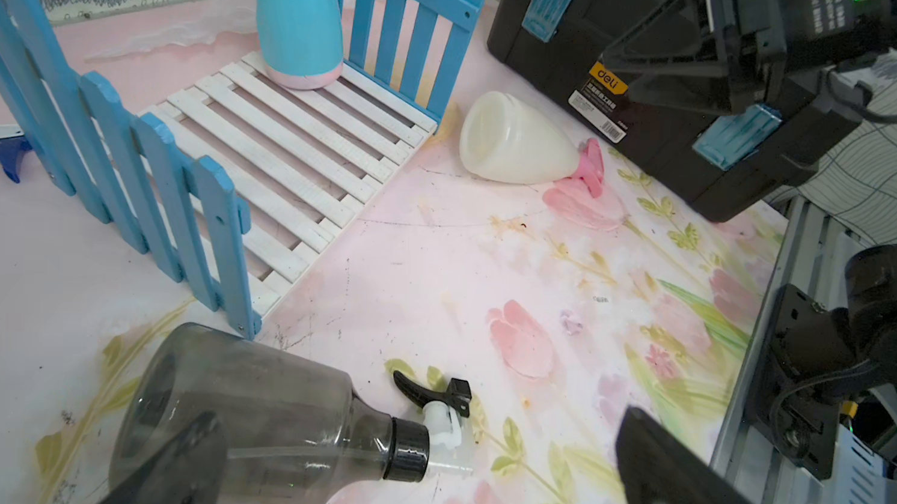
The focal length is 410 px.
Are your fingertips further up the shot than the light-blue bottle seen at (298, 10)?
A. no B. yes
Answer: A. no
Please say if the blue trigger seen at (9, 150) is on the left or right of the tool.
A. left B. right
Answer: A. left
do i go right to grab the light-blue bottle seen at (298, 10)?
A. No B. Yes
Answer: A. No
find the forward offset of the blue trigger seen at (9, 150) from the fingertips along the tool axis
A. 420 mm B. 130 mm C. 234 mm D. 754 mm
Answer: C. 234 mm
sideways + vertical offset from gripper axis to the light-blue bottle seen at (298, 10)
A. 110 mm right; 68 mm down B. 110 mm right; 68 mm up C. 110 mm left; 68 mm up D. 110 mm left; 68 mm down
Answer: C. 110 mm left; 68 mm up
